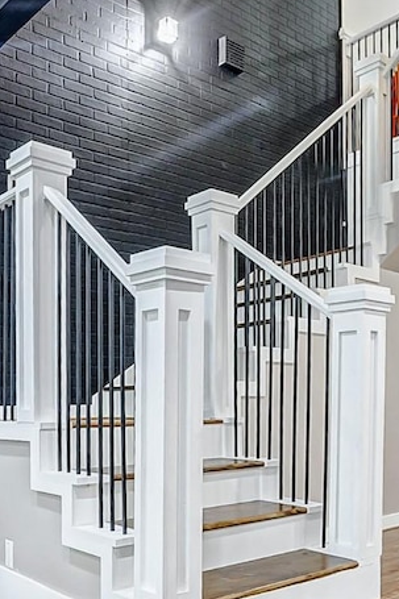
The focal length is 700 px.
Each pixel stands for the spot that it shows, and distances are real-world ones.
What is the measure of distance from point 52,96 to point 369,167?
83.9 inches

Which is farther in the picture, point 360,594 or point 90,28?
point 90,28

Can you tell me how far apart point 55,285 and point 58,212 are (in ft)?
1.05

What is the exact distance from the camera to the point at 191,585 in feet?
7.04

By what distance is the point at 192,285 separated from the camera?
2.24 meters

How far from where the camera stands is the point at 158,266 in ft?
7.14

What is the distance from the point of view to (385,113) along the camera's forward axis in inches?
195

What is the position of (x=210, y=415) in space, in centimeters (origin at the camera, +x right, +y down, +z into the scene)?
(6, 65, 385)

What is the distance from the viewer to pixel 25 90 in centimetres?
439

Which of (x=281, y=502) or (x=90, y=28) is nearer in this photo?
(x=281, y=502)

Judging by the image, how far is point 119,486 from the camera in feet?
8.95

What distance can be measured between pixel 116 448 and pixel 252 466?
2.17 feet

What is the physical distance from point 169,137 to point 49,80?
95 cm

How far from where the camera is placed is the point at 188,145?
525 cm

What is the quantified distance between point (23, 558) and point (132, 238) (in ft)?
7.84

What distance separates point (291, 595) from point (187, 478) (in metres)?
0.74

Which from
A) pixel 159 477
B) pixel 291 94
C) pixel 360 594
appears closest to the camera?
pixel 159 477

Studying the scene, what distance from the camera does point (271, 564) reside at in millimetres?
2752

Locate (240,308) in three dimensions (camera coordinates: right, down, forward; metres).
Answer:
(0.28, 0.07, 4.67)

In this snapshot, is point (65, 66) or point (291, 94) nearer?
point (65, 66)

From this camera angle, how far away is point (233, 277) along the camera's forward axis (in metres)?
3.95

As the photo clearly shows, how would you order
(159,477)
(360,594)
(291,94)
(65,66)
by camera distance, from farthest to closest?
(291,94) > (65,66) > (360,594) > (159,477)

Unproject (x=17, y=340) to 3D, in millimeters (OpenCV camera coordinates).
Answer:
(-801, 190, 3121)
